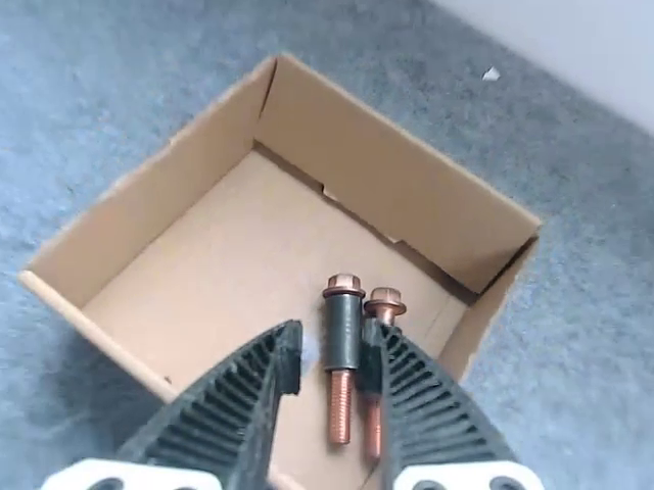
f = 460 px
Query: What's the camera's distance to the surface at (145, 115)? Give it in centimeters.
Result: 26.6
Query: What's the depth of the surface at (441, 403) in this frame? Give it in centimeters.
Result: 9.2
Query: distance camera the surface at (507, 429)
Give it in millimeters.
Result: 221
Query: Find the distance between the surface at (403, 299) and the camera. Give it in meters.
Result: 0.238
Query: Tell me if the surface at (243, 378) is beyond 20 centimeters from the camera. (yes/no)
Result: no
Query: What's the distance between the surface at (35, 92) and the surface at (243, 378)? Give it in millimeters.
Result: 251
